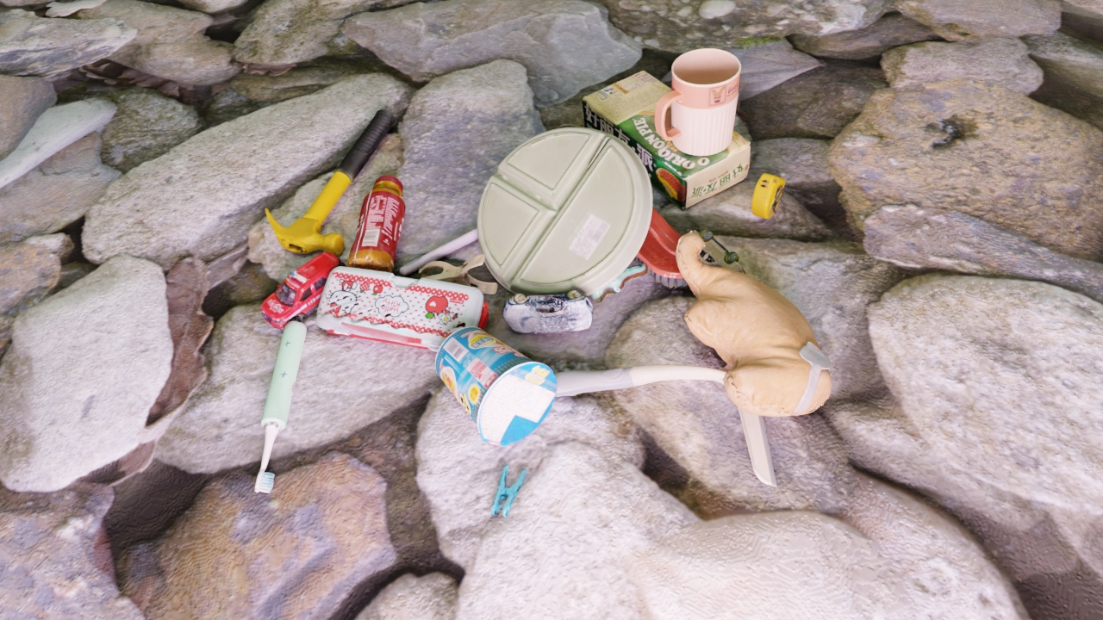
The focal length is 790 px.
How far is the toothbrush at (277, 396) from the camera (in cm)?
87.4
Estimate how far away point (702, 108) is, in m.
0.948
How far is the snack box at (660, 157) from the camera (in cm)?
109.9
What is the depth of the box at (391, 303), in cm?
92.2
